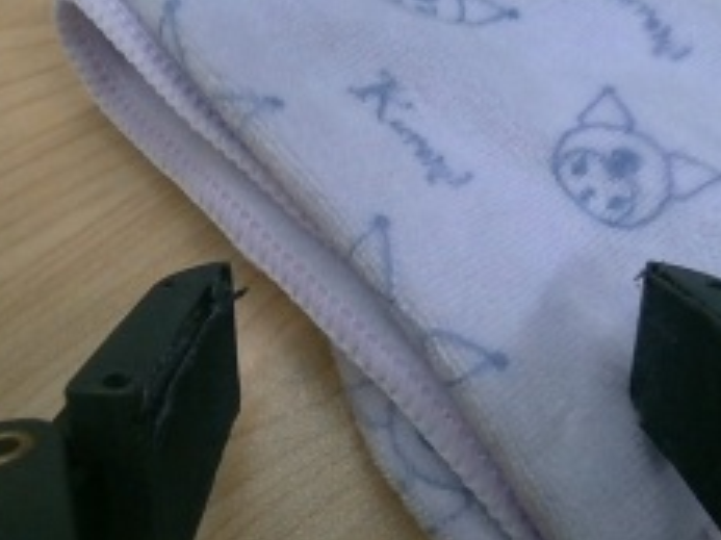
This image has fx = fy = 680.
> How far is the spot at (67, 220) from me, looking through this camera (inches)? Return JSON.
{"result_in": 5.3}
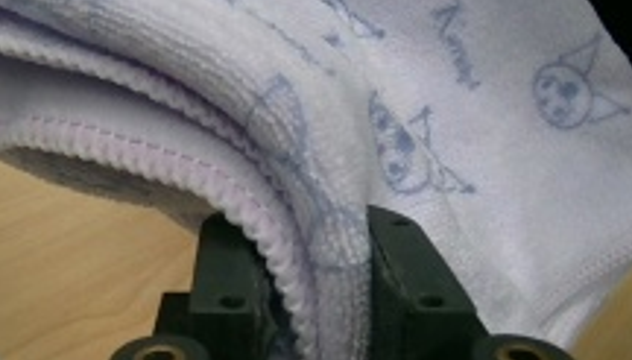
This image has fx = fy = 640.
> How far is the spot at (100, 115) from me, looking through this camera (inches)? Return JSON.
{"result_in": 3.4}
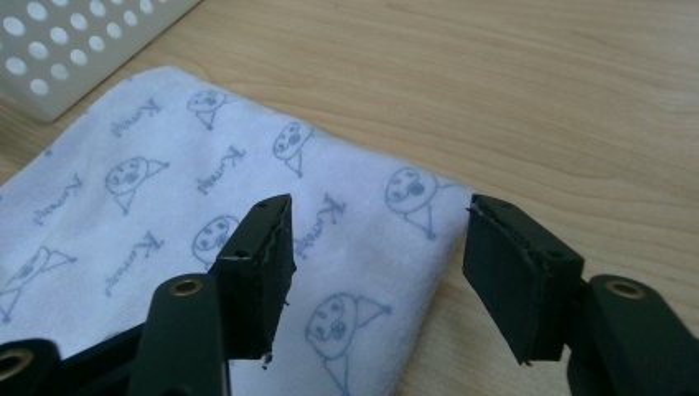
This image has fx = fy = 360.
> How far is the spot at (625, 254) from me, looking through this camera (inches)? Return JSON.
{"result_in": 5.2}
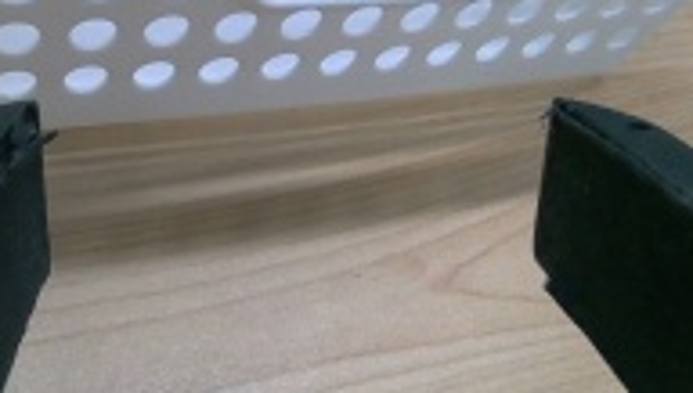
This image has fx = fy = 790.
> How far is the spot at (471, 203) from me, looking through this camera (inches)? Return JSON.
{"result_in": 8.2}
